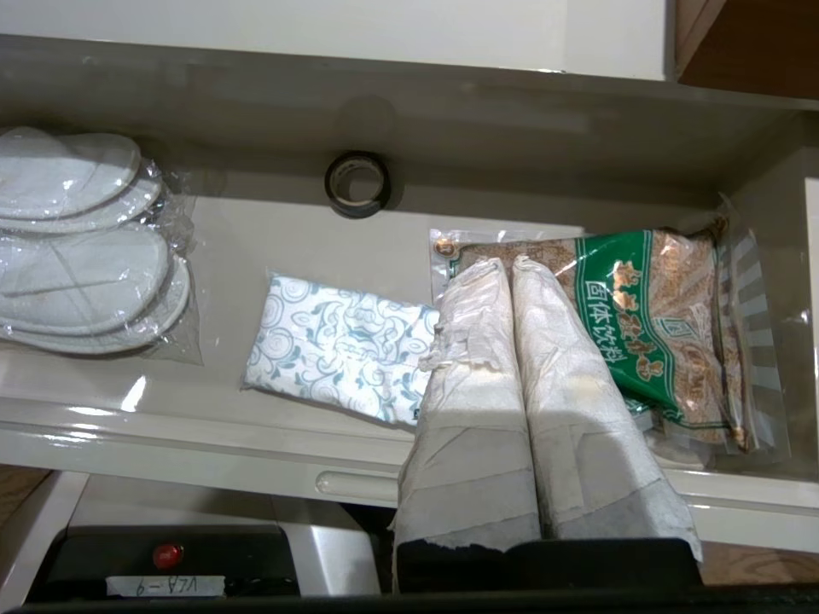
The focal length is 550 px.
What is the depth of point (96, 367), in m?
0.51
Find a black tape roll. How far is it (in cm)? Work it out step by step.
Location: (357, 160)
Endpoints: (347, 154), (368, 216)
Size in pixels = √((368 − 347)² + (216 − 154)²) = 65 px
Actual size ≈ 6.4 cm
Depth = focal length × actual size / size in pixels = 550 × 6.4 / 65 = 54.2 cm
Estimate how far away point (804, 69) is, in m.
0.31
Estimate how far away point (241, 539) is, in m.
0.61
